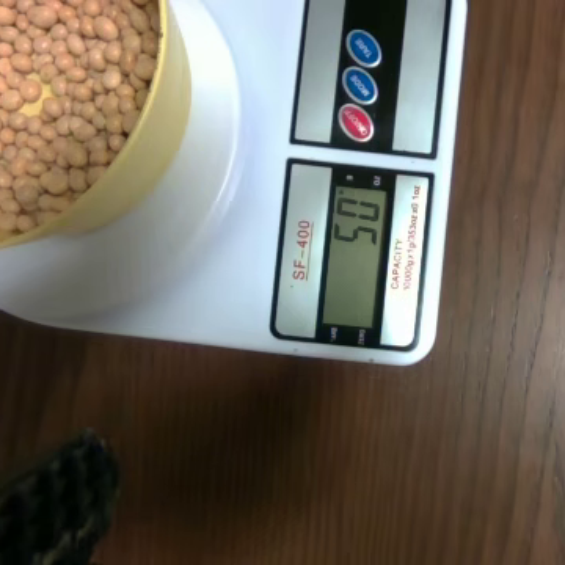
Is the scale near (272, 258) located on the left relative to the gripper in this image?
Yes.
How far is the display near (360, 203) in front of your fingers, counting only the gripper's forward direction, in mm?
Roughly 119 millimeters.
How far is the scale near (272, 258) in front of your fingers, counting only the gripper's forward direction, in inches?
4.2 inches ahead.
